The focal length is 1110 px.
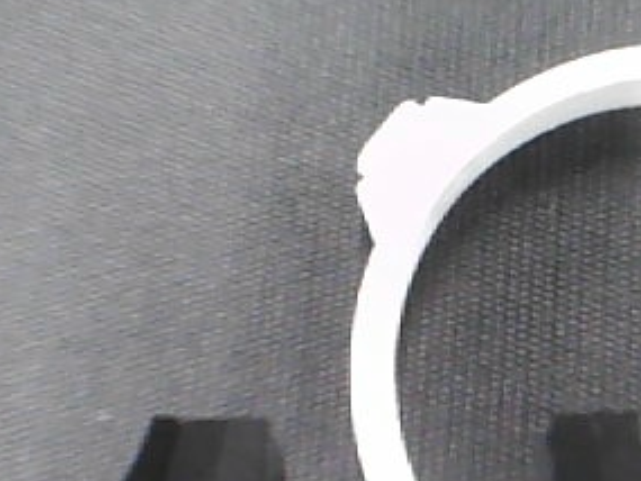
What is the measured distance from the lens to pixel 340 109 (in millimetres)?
232

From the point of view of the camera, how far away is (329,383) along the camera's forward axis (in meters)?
0.223

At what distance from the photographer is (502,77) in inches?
8.92

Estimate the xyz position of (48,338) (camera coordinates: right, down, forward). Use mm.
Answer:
(-56, 20, 236)

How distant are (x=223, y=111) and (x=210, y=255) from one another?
0.031 metres

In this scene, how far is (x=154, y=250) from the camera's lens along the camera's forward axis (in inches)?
9.25

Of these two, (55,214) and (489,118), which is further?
(55,214)

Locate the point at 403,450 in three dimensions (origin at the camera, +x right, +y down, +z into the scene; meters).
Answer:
(0.016, 0.041, 0.216)

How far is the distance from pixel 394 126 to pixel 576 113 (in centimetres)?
3.7

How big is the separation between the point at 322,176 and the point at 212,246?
27 mm

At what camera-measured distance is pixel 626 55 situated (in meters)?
0.212

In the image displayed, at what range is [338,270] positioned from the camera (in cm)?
22.7

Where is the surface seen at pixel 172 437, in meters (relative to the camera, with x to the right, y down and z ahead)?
(-0.013, 0.018, 0.104)

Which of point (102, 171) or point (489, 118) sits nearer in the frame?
point (489, 118)

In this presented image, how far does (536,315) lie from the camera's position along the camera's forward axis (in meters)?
0.220

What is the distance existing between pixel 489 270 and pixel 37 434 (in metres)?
0.097

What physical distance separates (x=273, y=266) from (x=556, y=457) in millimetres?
134

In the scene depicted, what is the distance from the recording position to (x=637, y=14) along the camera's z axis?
0.734 ft

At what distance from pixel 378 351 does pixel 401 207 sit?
0.028 m

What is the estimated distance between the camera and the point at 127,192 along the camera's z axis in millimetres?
239
